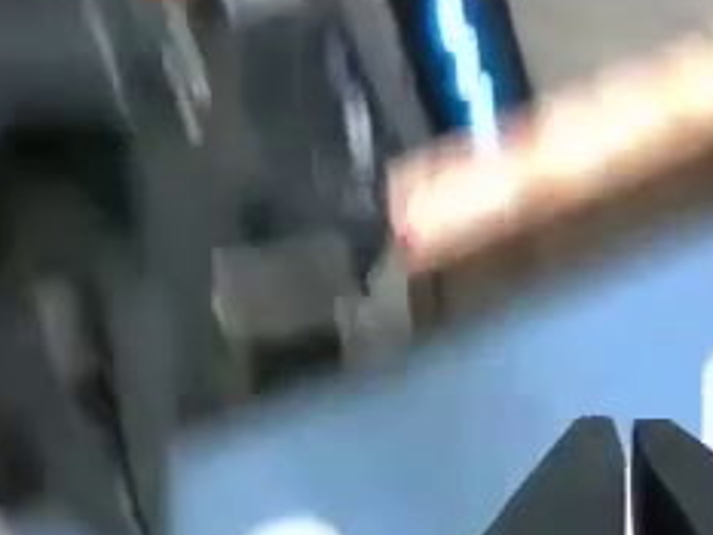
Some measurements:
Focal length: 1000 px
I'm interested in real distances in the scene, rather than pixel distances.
Going straight from the spot at pixel column 644, row 16 to the spot at pixel column 359, row 267 covers 93.6 inches.
The spot at pixel column 644, row 16 appears at a camera distance of 97.6 inches.
Of the spot at pixel column 148, row 505 and the spot at pixel column 506, row 527, the camera is closer to the spot at pixel column 506, row 527.
The spot at pixel column 402, row 139 lies at roughly 72.7 inches from the camera.
Looking through the camera, the spot at pixel column 359, row 267 is about 12.2 inches away.
The spot at pixel column 628, row 218 has a depth from the camera of 25.8 inches.
The spot at pixel column 619, row 53 sits 93.8 inches from the camera.
